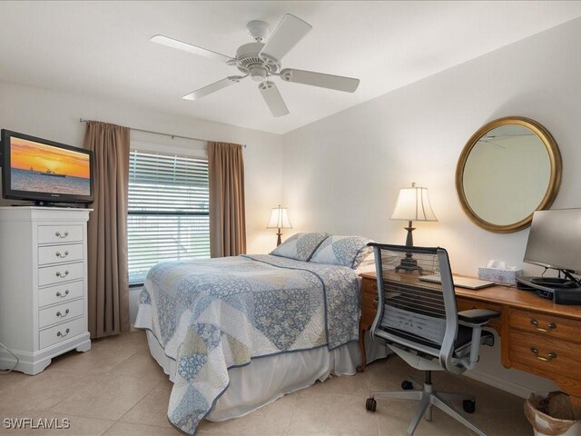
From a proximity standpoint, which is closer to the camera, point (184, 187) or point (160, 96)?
point (160, 96)

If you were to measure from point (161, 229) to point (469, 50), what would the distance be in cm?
342

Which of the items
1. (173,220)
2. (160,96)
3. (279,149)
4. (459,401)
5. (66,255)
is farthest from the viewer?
(279,149)

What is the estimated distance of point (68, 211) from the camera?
273 centimetres

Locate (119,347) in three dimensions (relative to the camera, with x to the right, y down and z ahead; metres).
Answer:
(-1.57, 1.19, 2.96)

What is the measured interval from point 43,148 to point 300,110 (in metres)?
2.46

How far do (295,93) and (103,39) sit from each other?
1629 millimetres

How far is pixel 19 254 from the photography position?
8.19 feet

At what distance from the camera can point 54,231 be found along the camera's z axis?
2.61 meters

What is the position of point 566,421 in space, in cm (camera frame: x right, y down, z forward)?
(128, 94, 149)

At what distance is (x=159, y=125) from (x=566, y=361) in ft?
12.8

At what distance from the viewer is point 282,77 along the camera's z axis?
2.10 m

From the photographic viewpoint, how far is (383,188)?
316 cm

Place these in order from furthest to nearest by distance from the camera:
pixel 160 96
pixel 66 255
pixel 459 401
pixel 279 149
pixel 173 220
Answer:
pixel 279 149
pixel 173 220
pixel 160 96
pixel 66 255
pixel 459 401

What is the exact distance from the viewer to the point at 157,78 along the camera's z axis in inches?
110

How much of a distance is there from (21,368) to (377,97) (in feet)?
12.5

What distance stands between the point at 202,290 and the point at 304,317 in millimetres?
727

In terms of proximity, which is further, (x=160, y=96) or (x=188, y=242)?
(x=188, y=242)

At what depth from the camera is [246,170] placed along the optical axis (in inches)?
170

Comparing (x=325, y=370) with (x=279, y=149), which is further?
(x=279, y=149)

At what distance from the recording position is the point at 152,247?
367 cm

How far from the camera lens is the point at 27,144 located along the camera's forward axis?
2588 millimetres

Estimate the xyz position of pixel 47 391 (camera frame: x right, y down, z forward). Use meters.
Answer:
(-1.63, 1.17, 2.16)
